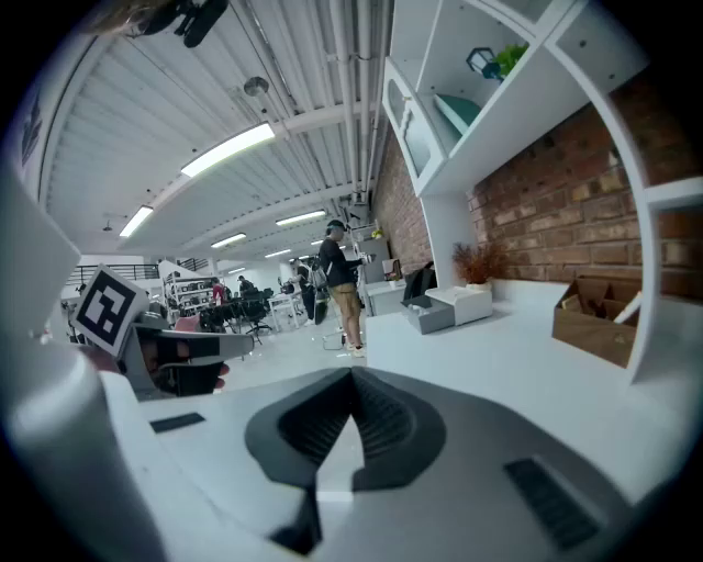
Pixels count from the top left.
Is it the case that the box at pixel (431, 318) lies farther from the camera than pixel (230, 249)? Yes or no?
No

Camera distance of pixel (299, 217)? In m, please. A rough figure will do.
Approx. 3.49 meters

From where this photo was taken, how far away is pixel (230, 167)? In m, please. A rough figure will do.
Approx. 1.79 meters

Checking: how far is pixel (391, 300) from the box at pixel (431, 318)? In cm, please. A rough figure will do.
Approx. 115 centimeters

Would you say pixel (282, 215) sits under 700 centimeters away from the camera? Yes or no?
Yes

